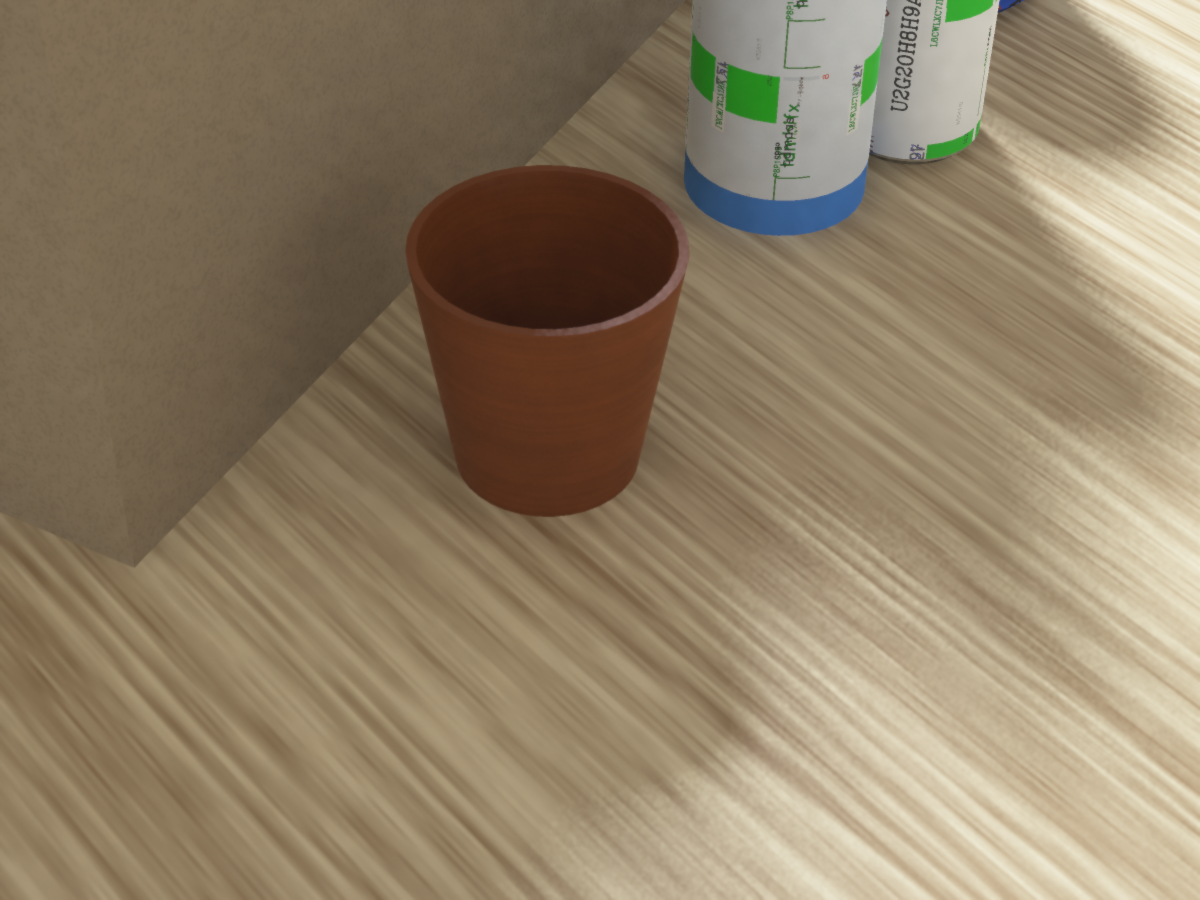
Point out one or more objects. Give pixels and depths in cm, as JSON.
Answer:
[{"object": "cup", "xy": [547, 271], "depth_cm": 68.9}]

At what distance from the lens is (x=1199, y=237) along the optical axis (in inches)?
30.91

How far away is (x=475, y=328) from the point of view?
24.32 inches

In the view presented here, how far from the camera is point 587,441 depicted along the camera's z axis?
2.136 feet

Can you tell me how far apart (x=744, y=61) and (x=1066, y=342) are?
0.461 ft

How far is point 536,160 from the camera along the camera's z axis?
813 millimetres

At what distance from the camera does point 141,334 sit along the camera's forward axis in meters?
0.619

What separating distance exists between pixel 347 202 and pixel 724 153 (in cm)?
14.1

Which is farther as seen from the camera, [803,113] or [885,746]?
[803,113]

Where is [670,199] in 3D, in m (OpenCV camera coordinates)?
(0.025, -0.089, 0.797)

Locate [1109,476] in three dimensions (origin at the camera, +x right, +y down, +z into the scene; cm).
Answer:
(15.7, 0.8, 69.3)

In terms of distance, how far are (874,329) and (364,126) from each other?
0.181 m

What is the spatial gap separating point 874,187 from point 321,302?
0.215 m

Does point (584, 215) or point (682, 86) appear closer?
point (584, 215)

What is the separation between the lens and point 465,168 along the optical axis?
768 mm

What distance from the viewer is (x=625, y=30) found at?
85.3cm

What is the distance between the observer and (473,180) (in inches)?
26.24

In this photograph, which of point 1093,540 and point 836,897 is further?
point 1093,540
